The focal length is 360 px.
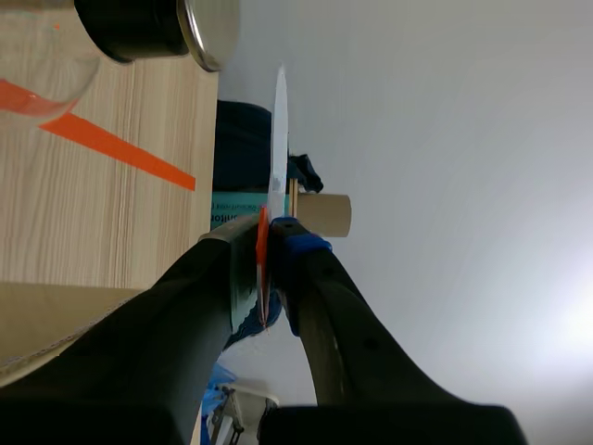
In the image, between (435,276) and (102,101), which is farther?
(435,276)

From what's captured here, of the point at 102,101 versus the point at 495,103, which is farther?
the point at 495,103

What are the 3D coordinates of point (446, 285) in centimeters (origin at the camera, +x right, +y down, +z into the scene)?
(50.3, 22.7, 126.4)

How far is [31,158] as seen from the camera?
22.4 centimetres

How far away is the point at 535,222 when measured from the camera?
1046 mm

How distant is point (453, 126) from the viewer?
2.980 feet

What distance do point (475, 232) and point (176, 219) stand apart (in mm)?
959

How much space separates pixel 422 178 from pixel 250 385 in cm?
145.0

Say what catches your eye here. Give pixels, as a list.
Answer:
- disc (278, 140)

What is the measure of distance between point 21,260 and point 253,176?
15.55 inches

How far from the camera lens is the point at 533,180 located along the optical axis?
96.8 cm

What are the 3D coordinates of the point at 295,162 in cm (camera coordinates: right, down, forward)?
(-1.3, -10.6, 66.6)

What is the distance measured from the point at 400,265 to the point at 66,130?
112.6 centimetres

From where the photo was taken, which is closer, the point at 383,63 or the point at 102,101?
the point at 102,101

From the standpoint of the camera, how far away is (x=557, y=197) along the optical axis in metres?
0.988

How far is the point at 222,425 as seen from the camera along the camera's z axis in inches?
79.83

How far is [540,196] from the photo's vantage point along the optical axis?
0.992 meters

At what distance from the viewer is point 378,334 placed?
6.7 centimetres
